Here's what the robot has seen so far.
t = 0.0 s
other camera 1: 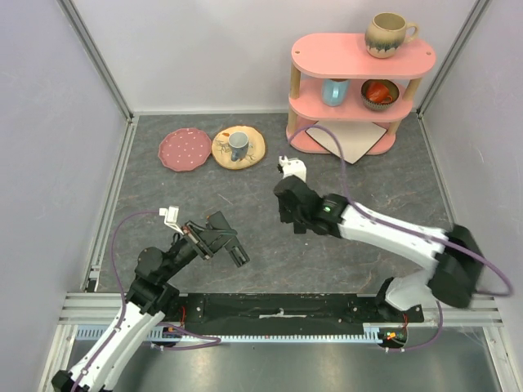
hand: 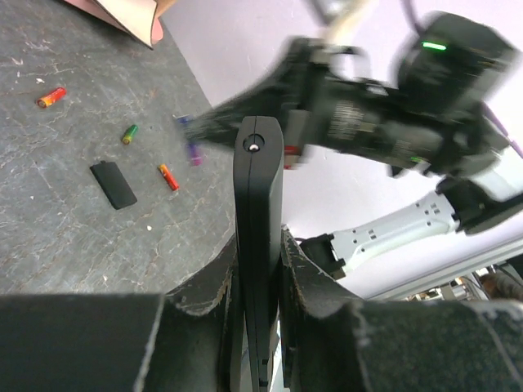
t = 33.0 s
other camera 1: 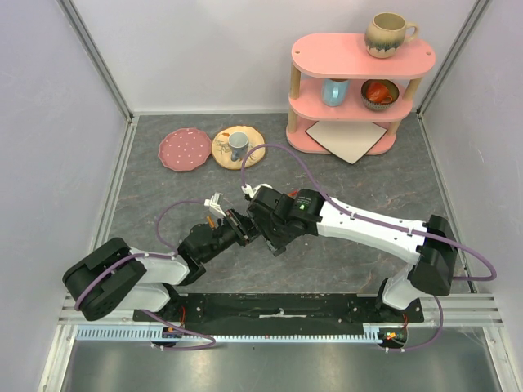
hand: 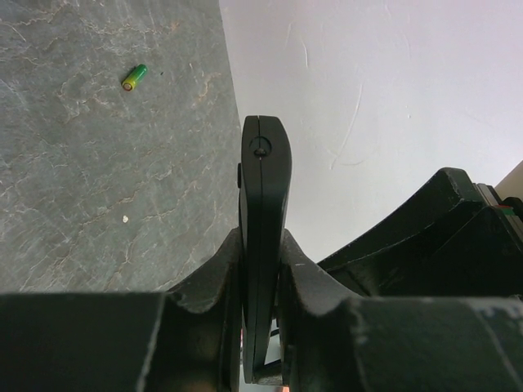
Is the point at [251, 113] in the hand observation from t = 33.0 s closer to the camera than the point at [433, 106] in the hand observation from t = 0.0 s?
no

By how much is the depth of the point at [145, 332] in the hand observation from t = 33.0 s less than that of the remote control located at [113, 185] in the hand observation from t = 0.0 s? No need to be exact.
337 mm

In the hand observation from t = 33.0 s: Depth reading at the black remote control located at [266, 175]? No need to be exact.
about 89 mm

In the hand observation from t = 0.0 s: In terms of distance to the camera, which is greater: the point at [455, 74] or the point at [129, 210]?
the point at [129, 210]

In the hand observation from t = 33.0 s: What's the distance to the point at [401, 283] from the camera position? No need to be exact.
about 173 mm

